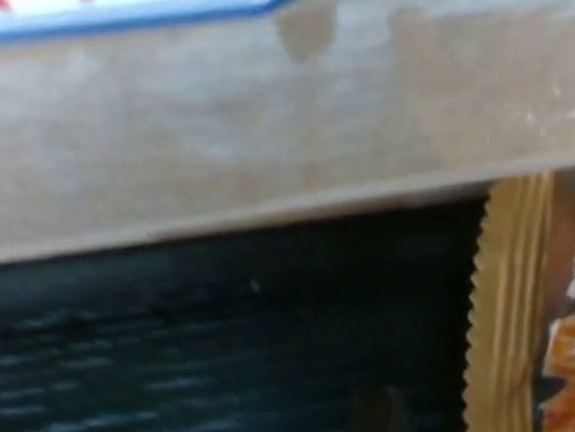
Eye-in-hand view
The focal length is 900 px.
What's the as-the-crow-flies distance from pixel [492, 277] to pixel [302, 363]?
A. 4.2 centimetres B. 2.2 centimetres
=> A
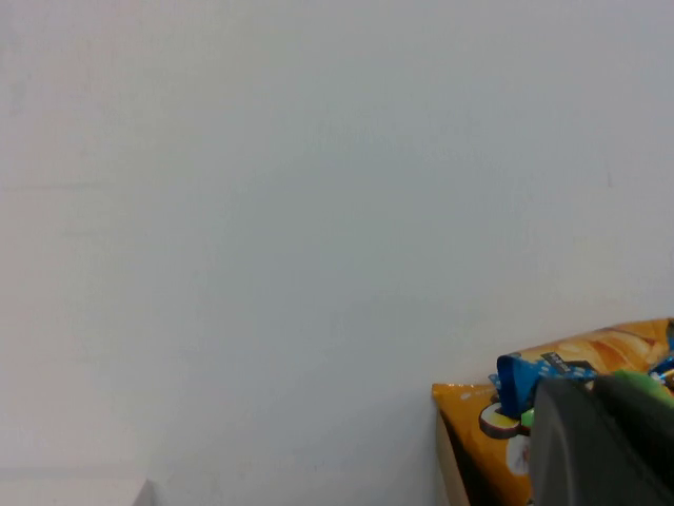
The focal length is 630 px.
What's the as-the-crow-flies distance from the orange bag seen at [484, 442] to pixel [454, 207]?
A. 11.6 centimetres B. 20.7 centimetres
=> B
